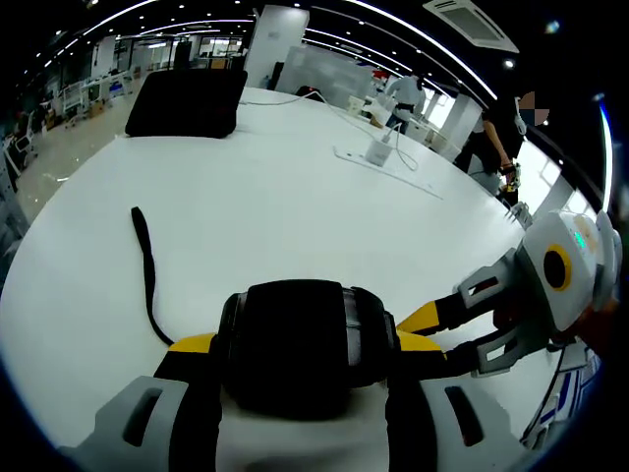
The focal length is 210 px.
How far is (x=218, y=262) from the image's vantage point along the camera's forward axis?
0.17 metres

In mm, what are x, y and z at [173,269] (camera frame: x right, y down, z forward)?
(-115, 26, 149)

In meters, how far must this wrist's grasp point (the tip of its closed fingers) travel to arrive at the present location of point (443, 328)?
0.10

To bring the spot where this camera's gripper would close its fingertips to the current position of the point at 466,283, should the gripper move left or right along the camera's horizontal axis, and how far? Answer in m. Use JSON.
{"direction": "right", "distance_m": 0.117}

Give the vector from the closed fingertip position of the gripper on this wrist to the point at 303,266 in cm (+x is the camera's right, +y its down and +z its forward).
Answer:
(-0.8, -3.3, 7.7)

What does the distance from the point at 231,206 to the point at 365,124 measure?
0.73 m

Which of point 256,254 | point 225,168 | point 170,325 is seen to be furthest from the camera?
point 225,168

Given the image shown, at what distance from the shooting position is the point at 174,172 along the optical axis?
0.23m

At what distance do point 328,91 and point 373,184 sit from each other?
0.82 m

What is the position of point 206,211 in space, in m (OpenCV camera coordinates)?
(-0.108, -0.029, 0.202)

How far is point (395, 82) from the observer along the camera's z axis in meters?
2.12

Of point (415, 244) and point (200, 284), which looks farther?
point (415, 244)

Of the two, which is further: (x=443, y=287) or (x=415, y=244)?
(x=415, y=244)

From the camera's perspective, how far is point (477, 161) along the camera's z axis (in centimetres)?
98.4

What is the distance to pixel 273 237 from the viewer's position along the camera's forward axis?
0.21 metres

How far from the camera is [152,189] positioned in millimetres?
199

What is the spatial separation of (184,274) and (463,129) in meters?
6.48

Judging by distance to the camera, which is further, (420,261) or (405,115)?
(405,115)

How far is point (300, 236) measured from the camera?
217mm

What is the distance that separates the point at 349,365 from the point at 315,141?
1.426 feet

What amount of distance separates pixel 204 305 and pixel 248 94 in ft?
2.53

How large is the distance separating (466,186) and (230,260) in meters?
0.99

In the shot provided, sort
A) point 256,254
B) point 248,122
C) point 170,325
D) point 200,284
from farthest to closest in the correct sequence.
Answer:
1. point 248,122
2. point 256,254
3. point 200,284
4. point 170,325

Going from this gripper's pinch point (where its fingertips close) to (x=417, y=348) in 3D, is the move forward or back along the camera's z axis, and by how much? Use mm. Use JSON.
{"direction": "back", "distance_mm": 35}

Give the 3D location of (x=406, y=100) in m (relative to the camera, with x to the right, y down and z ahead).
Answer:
(1.372, -1.938, 2.184)

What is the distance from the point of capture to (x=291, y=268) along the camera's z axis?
0.615 ft

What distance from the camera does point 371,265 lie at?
0.22 m
